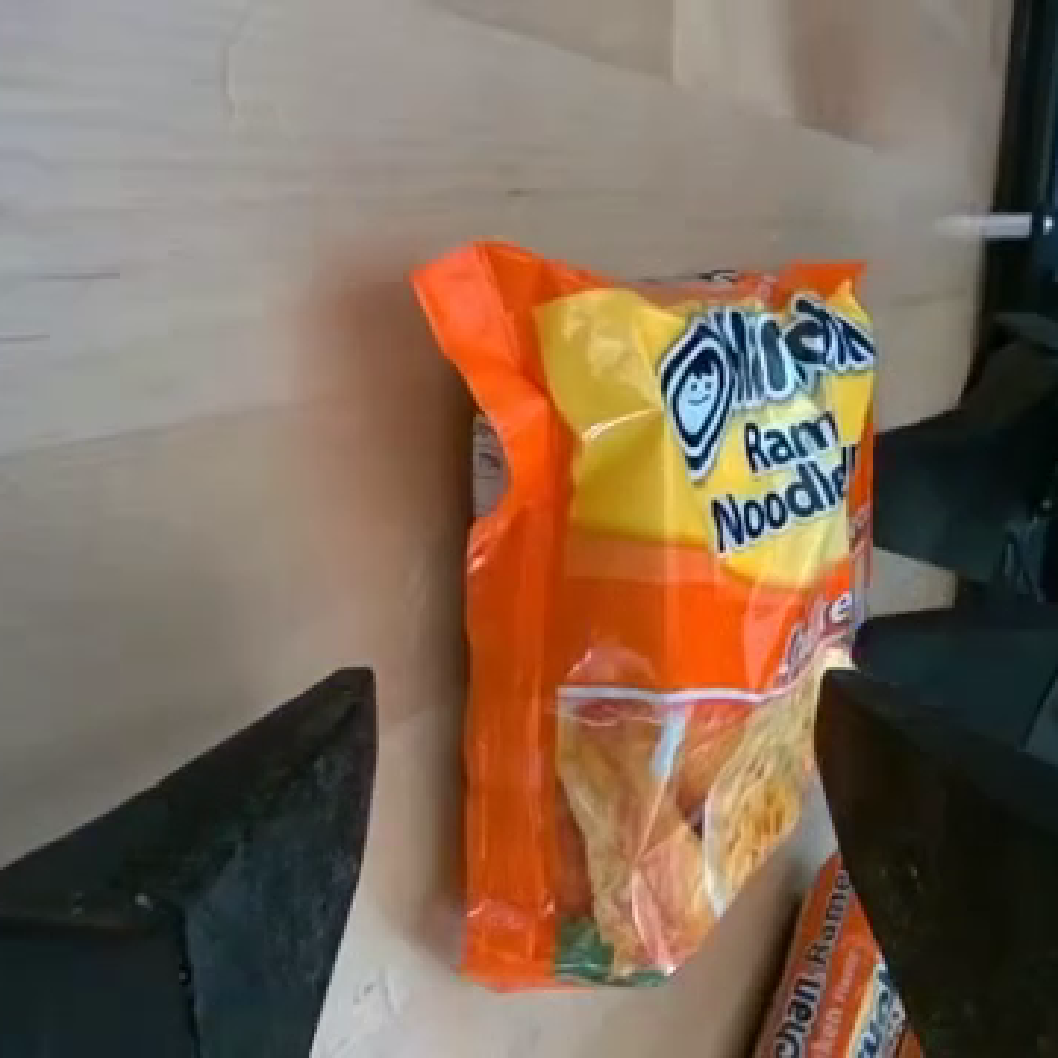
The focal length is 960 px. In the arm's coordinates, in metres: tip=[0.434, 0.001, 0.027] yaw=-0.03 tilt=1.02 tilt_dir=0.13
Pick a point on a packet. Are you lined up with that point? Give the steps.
Packet: at (659, 589)
Spot straight below the gripper: (392, 660)
Error right in the picture: about 0.015 m
Error up in the picture: about 0.010 m
Picture right, in the arm's axes = (cos(yaw), sin(yaw)) = (cos(-0.03), sin(-0.03)) = (1.000, -0.030)
Picture up, in the arm's axes = (-sin(yaw), cos(yaw)) = (0.030, 1.000)
Move = error right * picture right + error up * picture up = 0.015 * (1.000, -0.030) + 0.010 * (0.030, 1.000) = (0.015, 0.010) m
Goal = tip + move = (0.434, 0.001) + (0.015, 0.010) = (0.449, 0.011) m
Length of the move = sqrt(0.015^2 + 0.010^2) = 0.018 m
Lined up (within 0.02 m)? 0.018 < 0.02, so yes
